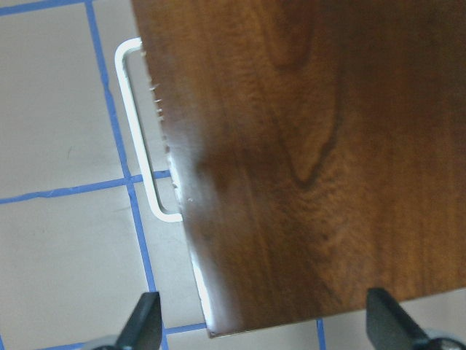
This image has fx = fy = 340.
What distance separates the white handle at (125, 51) from the camera? (Unit: inches) Roughly is fine.
13 inches.

how much to nudge the hand left or right for the white handle at (125, 51)
(Unit: inches) Roughly is fine.
5 inches to the left.

